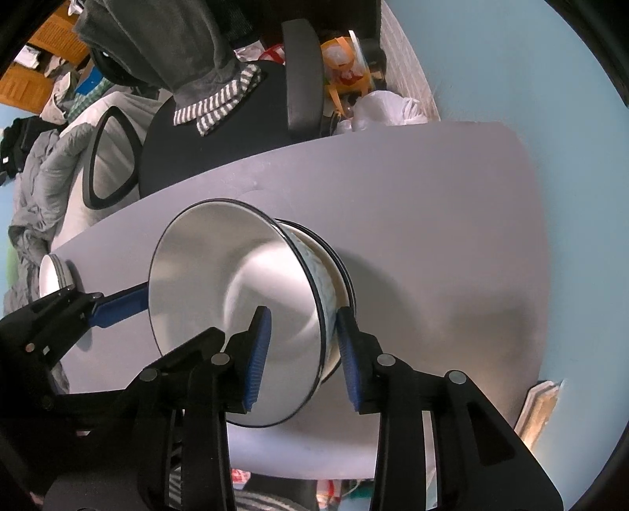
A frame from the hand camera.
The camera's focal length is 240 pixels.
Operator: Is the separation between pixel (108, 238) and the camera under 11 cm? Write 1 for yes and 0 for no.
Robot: 0
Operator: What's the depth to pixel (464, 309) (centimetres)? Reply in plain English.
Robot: The z-distance from the camera to pixel (464, 309) is 19.6 cm.
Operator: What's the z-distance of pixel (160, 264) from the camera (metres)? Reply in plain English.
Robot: Along the camera's viewing axis, pixel (160, 264) is 0.139 m out.
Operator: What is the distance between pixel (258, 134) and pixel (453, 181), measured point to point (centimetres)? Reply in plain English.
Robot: The distance from pixel (258, 134) to pixel (453, 181) is 40.2 cm.
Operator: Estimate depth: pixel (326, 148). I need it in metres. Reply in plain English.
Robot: Pixel (326, 148) is at a depth of 0.214 m.
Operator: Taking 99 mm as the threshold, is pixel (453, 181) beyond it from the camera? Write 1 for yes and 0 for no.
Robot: 1
